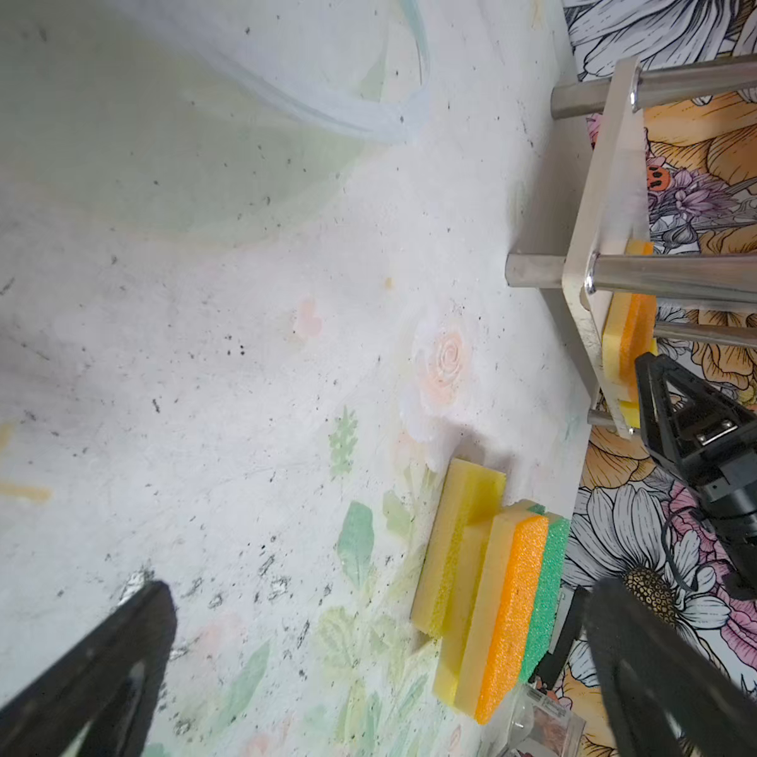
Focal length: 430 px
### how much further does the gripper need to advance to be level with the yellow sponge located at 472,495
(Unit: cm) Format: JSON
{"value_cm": 17}

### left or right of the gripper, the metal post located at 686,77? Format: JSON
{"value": "right"}

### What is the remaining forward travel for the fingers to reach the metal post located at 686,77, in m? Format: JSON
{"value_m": 0.32}

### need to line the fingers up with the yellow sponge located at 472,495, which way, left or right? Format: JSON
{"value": "right"}

